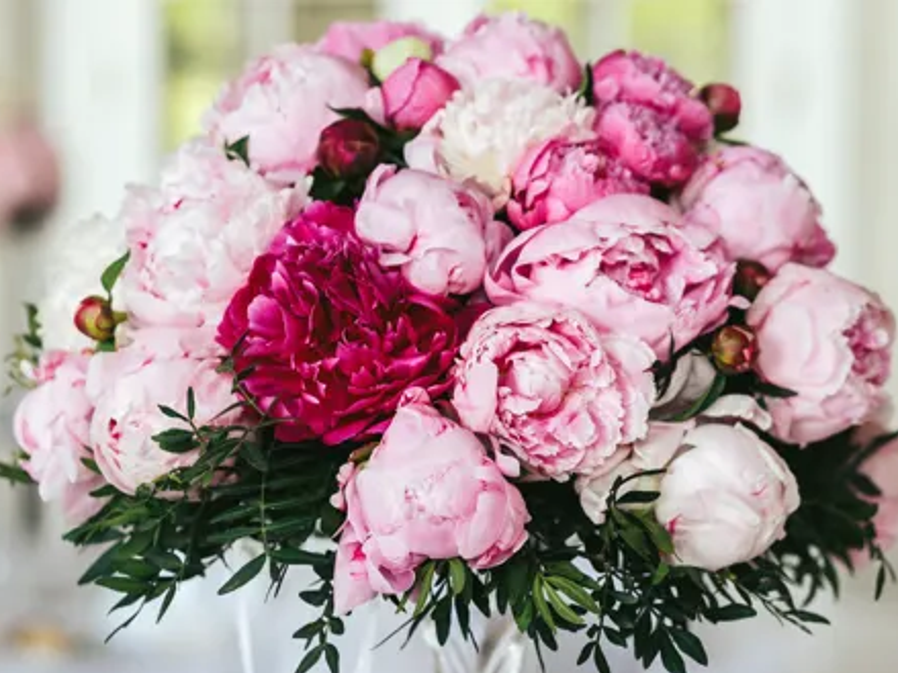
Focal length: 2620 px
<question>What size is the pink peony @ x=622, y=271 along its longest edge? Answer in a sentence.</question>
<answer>The estimate for the length of the pink peony @ x=622, y=271 is 0.4 feet.</answer>
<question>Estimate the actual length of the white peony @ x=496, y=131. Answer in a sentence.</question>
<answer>Tip to tip, the white peony @ x=496, y=131 measures about 0.3 feet.</answer>
